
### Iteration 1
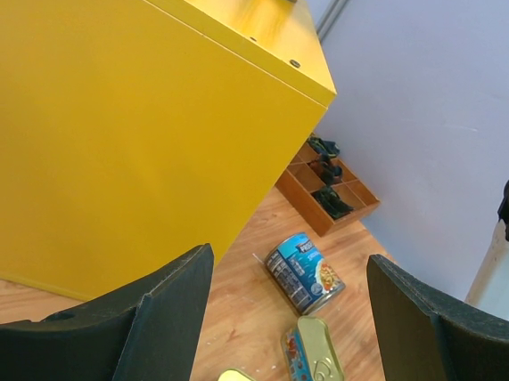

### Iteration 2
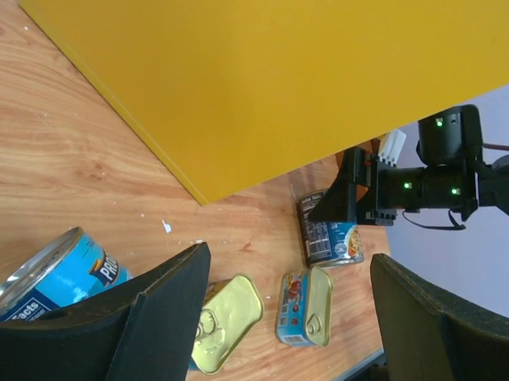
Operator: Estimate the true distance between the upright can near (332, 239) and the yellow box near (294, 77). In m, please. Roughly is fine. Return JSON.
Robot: {"estimate_m": 0.28}

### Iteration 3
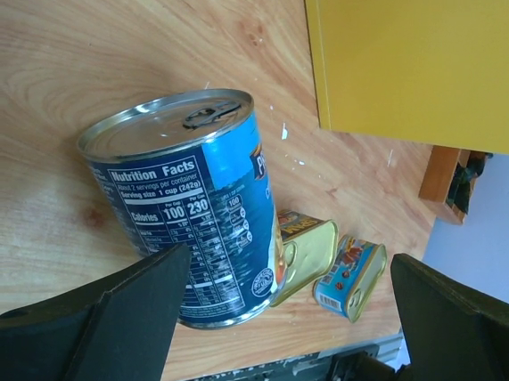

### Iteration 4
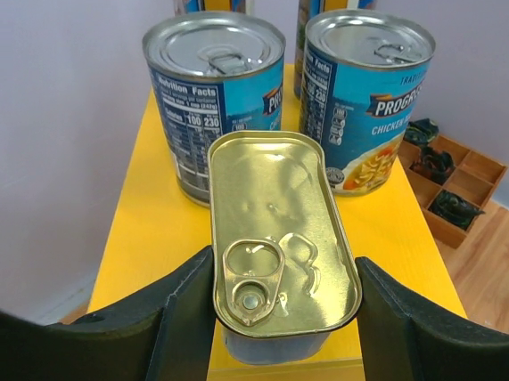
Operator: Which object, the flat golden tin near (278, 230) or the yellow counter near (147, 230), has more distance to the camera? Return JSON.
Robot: {"estimate": "yellow counter"}

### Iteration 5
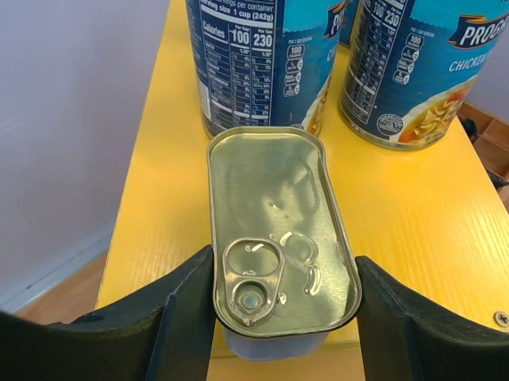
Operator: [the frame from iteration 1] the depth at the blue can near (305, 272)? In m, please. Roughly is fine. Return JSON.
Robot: {"estimate_m": 0.53}
